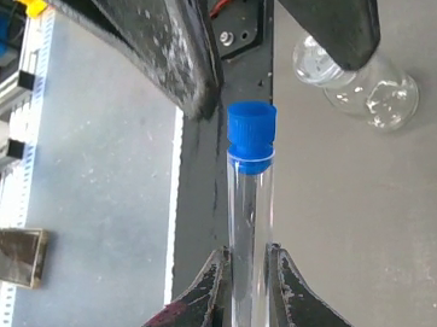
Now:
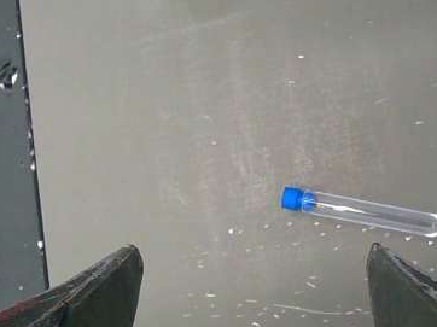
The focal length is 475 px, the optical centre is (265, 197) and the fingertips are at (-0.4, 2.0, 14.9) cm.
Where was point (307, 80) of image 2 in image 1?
out of view
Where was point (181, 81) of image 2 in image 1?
[406, 238]
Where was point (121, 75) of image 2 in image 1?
[350, 225]
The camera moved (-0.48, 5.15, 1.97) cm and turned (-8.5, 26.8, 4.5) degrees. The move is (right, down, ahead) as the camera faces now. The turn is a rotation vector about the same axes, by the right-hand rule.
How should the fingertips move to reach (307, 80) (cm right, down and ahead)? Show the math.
Match in image 1: out of view, so can't triangulate
Depth by eye ≈ 27.8 cm
Right of the camera = (x - centre x) × depth / focal length = (307 - 265) × 27.8 / 475 = 2.5 cm
Down from the camera = (y - centre y) × depth / focal length = (80 - 197) × 27.8 / 475 = -6.8 cm
From the fingertips = (right, down, depth) - fingertips = (2.5, -6.8, 27.8) - (-0.4, 2.0, 14.9) = (2.9, -8.8, 12.9) cm
Would closing now pinch that exact spot? no
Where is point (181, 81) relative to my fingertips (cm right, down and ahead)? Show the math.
Match in image 1: (406, 238)
Lens distortion: small
Without the rotation = (406, 238) rotated by (8.5, -26.8, -4.5) degrees = (179, 164)
Shift in y = 164 - 81 = 83 px
Pixels from centre = 164 - 197 = -33 px
Depth = (focal length × move down - pixels from centre × move ahead) / shift = (475 × 5.15 - (-33) × 1.97) / 83 = (2446.25 - (-65.01)) / 83 = 2511.26 / 83 = 30.3 cm
Right of the camera = (x - centre x) × depth / focal length = (181 - 265) × 30.3 / 475 = -5.4 cm
Down from the camera = (y - centre y) × depth / focal length = (81 - 197) × 30.3 / 475 = -7.4 cm
From the fingertips = (right, down, depth) - fingertips = (-5.4, -7.4, 30.3) - (-0.4, 2.0, 14.9) = (-5.0, -9.4, 15.4) cm
Would closing now pinch that exact spot? no
